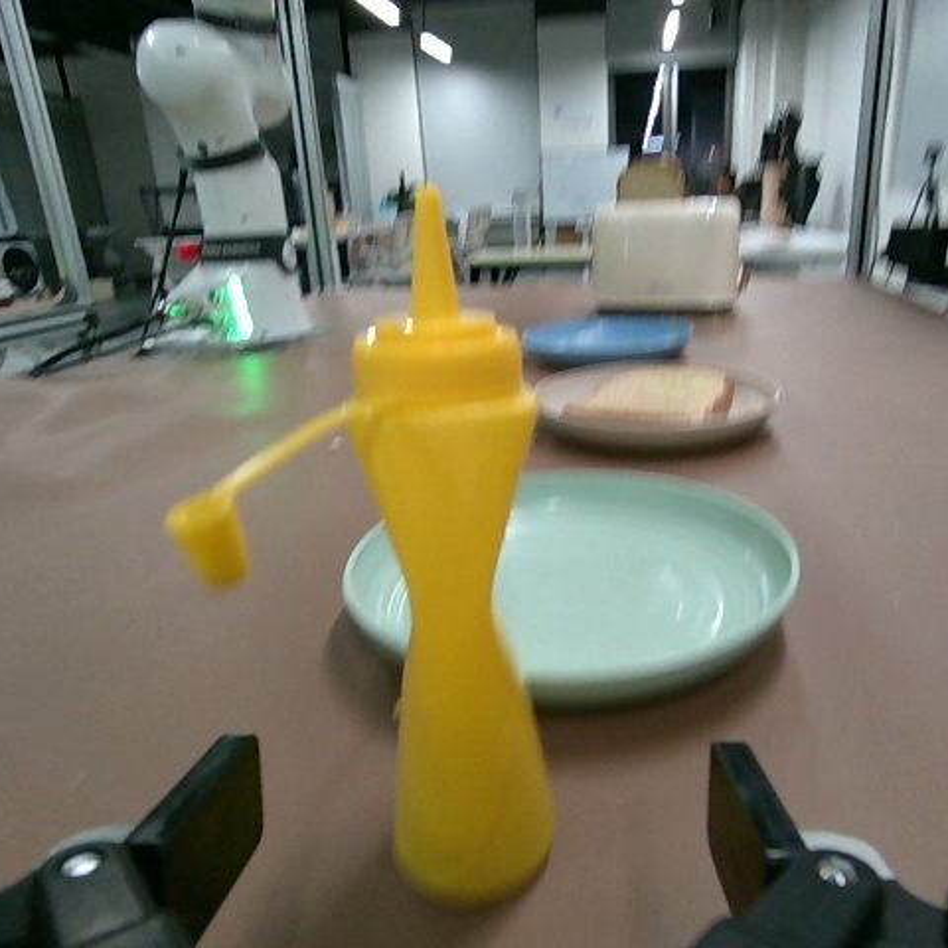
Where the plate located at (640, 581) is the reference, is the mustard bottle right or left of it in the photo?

left

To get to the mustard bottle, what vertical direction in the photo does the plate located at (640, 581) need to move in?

up

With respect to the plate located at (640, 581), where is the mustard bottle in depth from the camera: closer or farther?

closer

